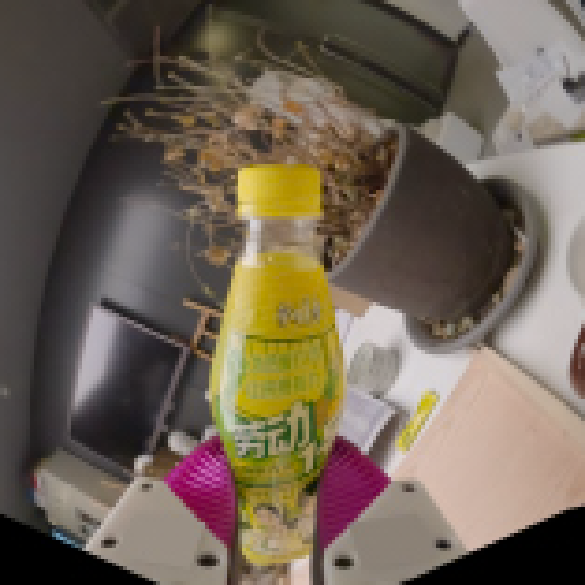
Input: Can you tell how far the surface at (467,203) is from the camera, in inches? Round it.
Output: 12 inches
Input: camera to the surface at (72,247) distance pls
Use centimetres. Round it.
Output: 228 centimetres
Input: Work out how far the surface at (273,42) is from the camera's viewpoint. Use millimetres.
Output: 2371 millimetres
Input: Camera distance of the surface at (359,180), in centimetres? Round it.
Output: 34 centimetres
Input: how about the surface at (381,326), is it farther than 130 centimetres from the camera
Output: No
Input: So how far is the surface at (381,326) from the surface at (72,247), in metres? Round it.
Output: 2.64 metres
